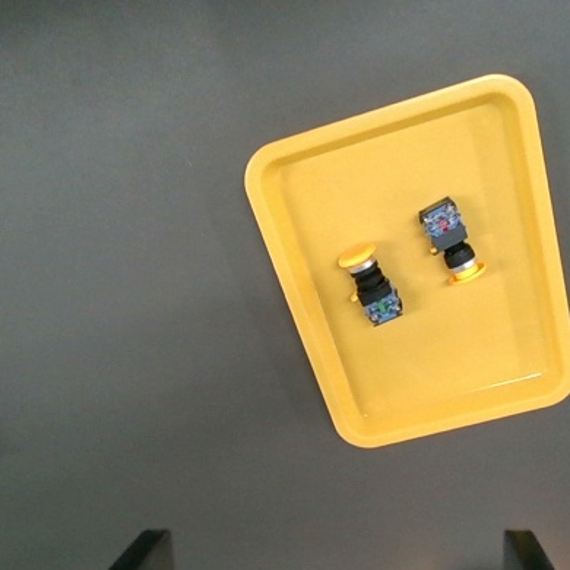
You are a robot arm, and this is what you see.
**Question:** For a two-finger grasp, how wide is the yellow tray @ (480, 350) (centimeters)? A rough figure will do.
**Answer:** 26 centimeters

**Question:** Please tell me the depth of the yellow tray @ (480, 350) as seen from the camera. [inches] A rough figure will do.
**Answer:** 24 inches

